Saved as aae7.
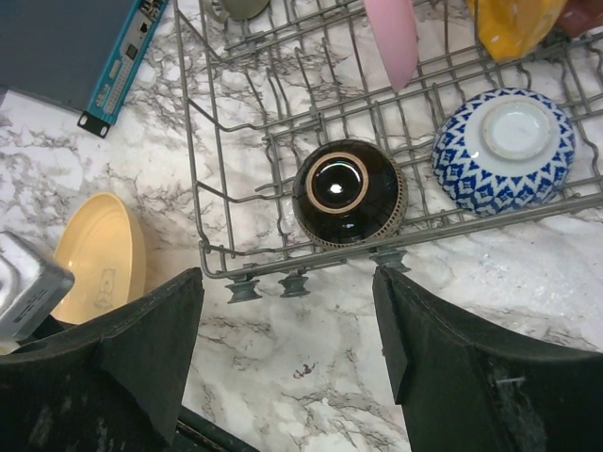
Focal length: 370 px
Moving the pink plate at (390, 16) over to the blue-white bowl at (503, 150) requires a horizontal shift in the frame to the right.
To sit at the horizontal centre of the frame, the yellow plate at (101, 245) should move right.
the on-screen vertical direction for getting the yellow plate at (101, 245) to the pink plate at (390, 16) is up
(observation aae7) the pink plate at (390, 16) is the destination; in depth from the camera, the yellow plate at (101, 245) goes closer
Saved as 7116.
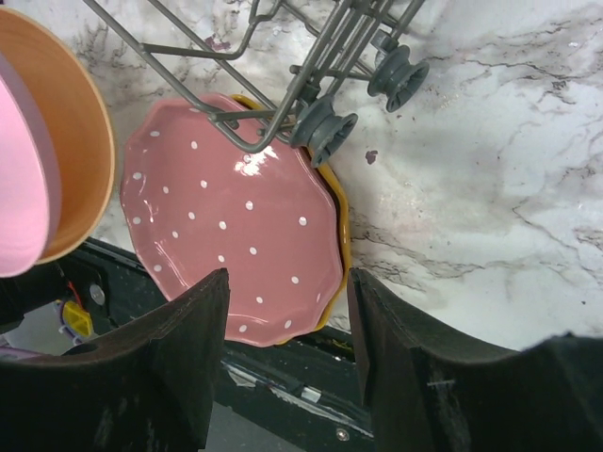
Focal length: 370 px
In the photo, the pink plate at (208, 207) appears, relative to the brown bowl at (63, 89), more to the right.
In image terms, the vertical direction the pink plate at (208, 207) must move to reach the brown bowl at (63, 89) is up.
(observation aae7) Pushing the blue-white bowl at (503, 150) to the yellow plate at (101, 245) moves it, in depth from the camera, farther
